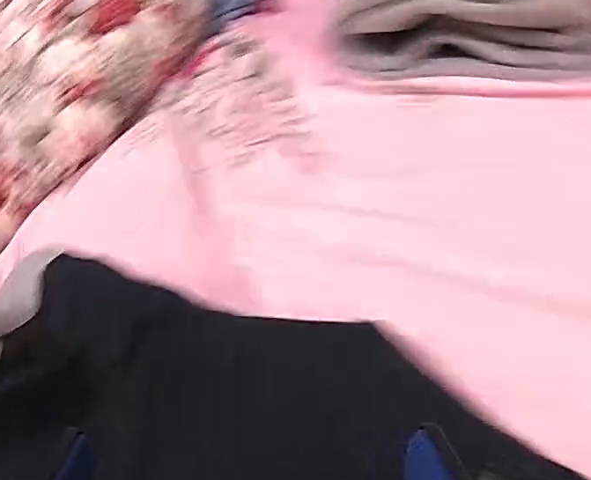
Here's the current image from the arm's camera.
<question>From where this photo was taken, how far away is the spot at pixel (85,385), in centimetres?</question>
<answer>25.9</answer>
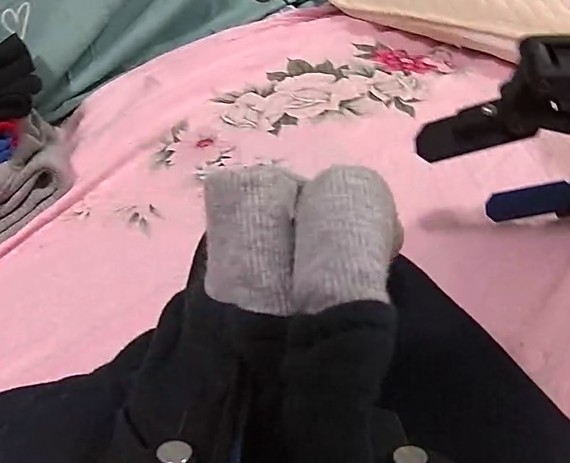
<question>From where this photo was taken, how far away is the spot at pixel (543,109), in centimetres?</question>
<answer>13.9</answer>
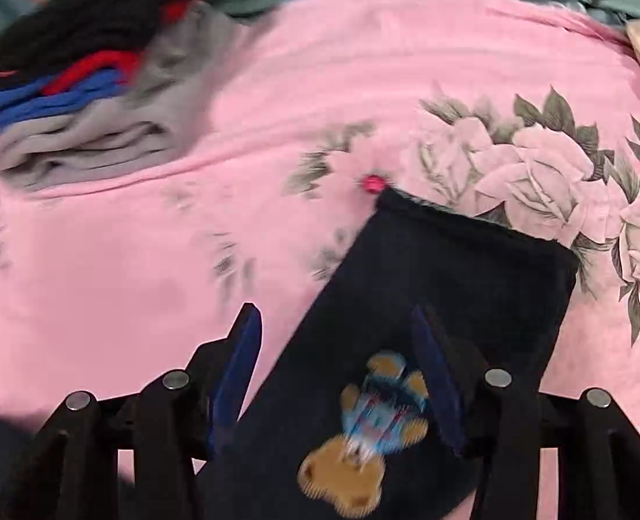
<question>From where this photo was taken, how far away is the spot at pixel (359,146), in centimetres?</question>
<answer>23.2</answer>
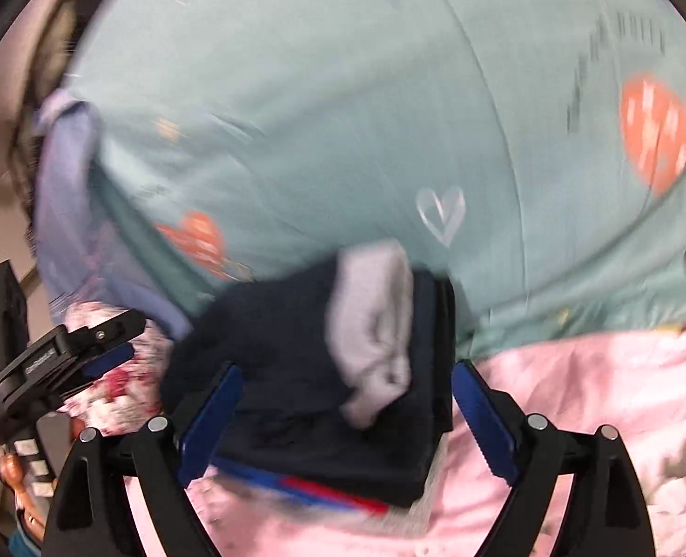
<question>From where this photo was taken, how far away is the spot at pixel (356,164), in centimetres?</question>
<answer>26.0</answer>
